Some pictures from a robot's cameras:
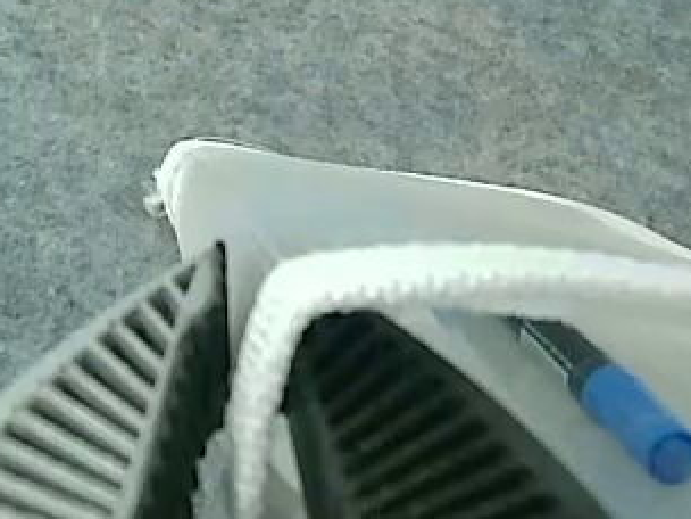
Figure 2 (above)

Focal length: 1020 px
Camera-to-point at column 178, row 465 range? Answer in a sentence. The estimated depth of the point at column 178, row 465 from the camera is 11.5 centimetres.
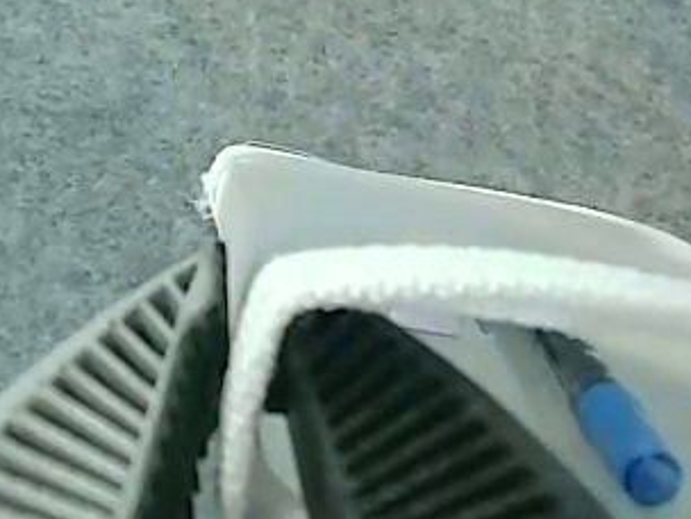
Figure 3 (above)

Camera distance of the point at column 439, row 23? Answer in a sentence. By my estimate, the point at column 439, row 23 is 32.3 centimetres from the camera.
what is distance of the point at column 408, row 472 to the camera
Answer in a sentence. The distance between the lens and the point at column 408, row 472 is 10.1 centimetres.
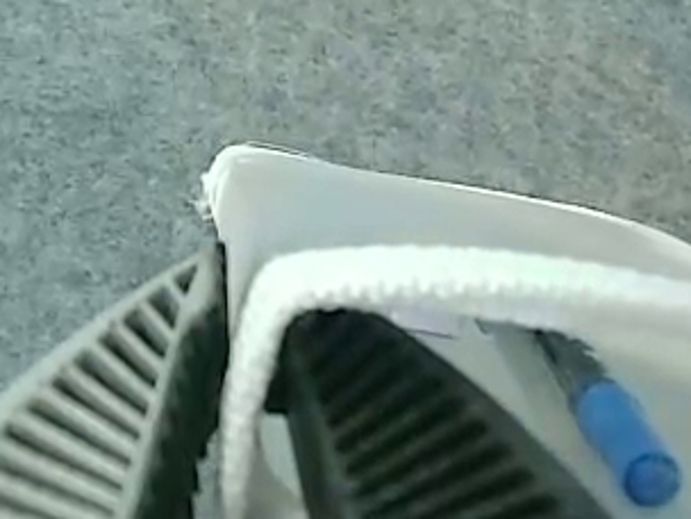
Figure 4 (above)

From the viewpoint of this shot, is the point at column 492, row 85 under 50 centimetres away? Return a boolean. True
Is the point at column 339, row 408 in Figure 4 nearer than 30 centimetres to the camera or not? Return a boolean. True
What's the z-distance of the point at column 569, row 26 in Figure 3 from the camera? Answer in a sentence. Along the camera's viewing axis, the point at column 569, row 26 in Figure 3 is 32.7 centimetres out.
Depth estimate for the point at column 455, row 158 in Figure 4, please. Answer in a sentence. The estimated depth of the point at column 455, row 158 in Figure 4 from the camera is 30.6 centimetres.
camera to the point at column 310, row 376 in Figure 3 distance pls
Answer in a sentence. From where the picture was taken, the point at column 310, row 376 in Figure 3 is about 11.6 centimetres away.
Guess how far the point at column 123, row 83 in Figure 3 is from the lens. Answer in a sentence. The distance from the camera to the point at column 123, row 83 in Figure 3 is 30.5 centimetres.
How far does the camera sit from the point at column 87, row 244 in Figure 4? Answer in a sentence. The point at column 87, row 244 in Figure 4 has a depth from the camera of 28.7 centimetres.
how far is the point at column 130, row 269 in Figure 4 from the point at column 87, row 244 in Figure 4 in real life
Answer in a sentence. The point at column 87, row 244 in Figure 4 and the point at column 130, row 269 in Figure 4 sit about 1.4 centimetres from each other.
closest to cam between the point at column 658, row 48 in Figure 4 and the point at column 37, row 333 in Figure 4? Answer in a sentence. From the camera's viewpoint, the closer of the point at column 658, row 48 in Figure 4 and the point at column 37, row 333 in Figure 4 is the point at column 37, row 333 in Figure 4.
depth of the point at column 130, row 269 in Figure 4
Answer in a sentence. The point at column 130, row 269 in Figure 4 sits 28.5 centimetres from the camera.
